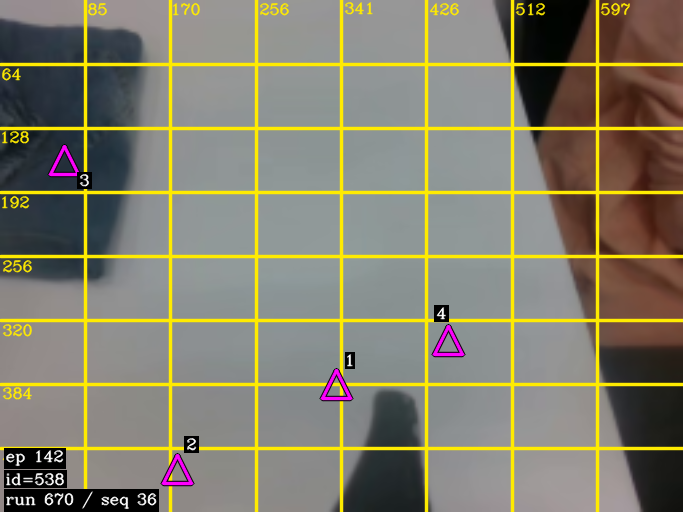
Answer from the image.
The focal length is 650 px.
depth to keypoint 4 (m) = 0.457
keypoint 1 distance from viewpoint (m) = 0.440
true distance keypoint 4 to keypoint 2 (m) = 0.200
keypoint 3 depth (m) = 0.513
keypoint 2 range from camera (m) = 0.412
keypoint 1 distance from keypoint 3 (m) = 0.278
